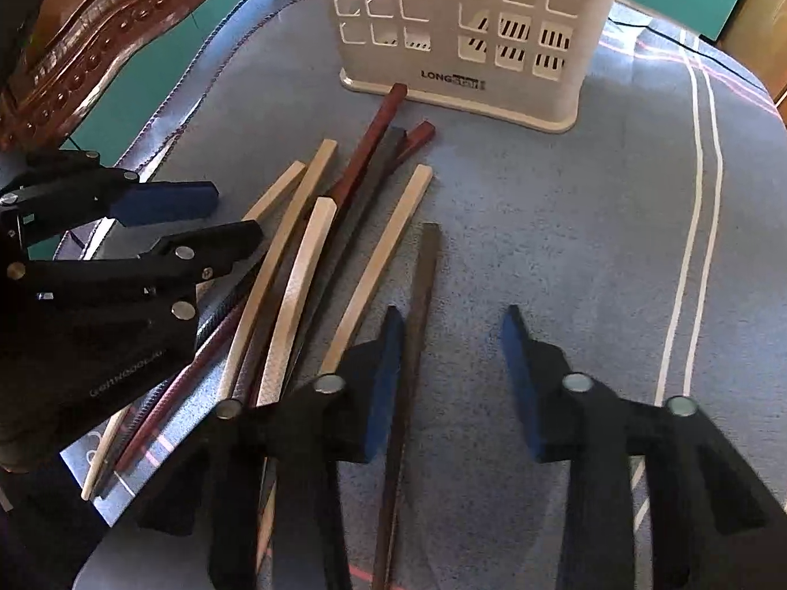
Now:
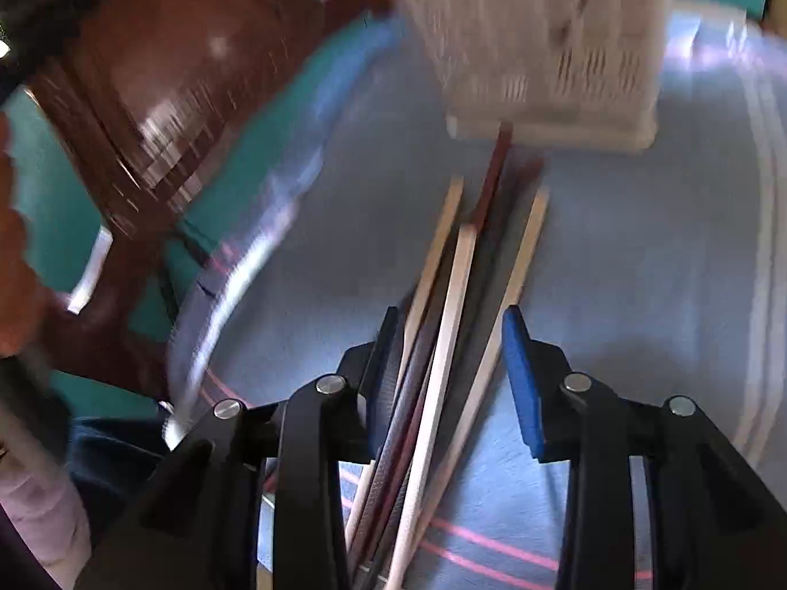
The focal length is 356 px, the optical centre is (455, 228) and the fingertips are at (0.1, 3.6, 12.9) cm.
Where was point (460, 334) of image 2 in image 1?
[305, 314]
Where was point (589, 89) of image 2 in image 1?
[504, 56]
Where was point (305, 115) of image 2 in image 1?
[200, 53]
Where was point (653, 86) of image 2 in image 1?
[582, 63]
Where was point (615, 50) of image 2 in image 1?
[542, 16]
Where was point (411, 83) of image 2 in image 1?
[316, 30]
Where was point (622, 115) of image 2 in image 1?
[540, 90]
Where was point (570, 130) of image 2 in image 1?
[474, 98]
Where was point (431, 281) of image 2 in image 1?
[279, 252]
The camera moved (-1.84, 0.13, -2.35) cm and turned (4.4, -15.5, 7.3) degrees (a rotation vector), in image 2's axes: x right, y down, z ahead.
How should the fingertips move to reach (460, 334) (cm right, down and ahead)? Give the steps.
Match in image 1: (305, 314)
Lens distortion: too large to triangulate
Estimated depth ≈ 15.8 cm
Right of the camera ≈ 0.2 cm
Down from the camera ≈ 4.9 cm
From the fingertips = (right, down, depth) - fingertips = (0.2, 4.9, 15.8) - (0.1, 3.6, 12.9) = (0.1, 1.3, 2.9) cm
Would the fingertips close on that exact spot? no
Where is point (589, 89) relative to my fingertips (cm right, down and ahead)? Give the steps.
Match in image 1: (504, 56)
Lens distortion: large, but it mostly cancels out here
With the camera's turn undone = (504, 56) rotated by (-4.4, 15.5, -7.3) degrees = (582, 67)
Disparity in y = 67 - 89 = -22 px
Pixels from centre = 67 - 228 = -161 px
Depth = (focal length × move down - pixels from centre × move ahead) / disparity = (356 × 0.13 - (-161) × (-2.35)) / (-22) = (46.28 - 378.35) / (-22) = -332.07 / (-22) = 15.1 cm
Right of the camera ≈ 6.3 cm
Down from the camera ≈ -6.6 cm
From the fingertips = (right, down, depth) - fingertips = (6.3, -6.6, 15.1) - (0.1, 3.6, 12.9) = (6.2, -10.2, 2.2) cm
Would the fingertips close on that exact spot? no
